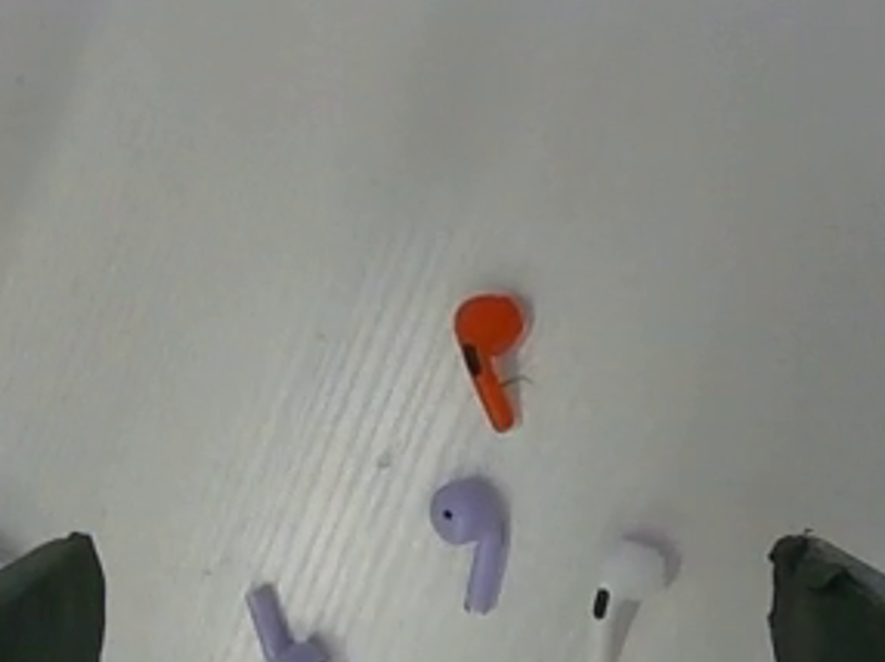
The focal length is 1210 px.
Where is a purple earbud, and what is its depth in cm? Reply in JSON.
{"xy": [465, 511], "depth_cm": 28.7}
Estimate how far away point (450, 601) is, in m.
0.30
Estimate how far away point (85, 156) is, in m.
0.32
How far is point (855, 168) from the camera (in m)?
0.27
